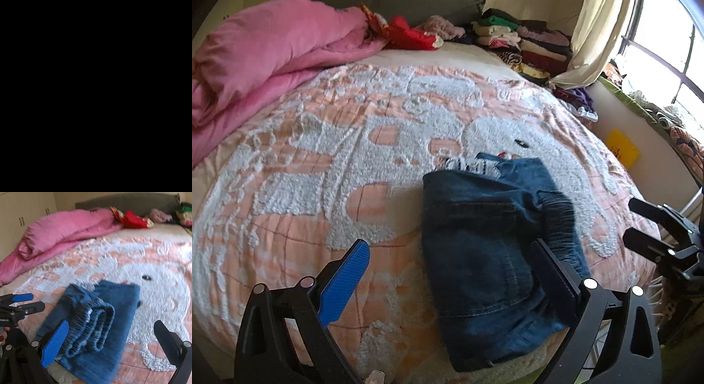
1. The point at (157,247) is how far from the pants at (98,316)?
approximately 18.6 inches
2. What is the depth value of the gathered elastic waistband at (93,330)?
approximately 6.9 inches
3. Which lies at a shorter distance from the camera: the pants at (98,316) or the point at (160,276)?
the pants at (98,316)
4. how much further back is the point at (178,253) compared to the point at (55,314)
approximately 6.3 inches
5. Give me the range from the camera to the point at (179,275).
approximately 10.8 inches
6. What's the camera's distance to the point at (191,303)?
approximately 7.1 inches
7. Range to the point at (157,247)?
approximately 17.7 inches
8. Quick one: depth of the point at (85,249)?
approximately 22.8 inches
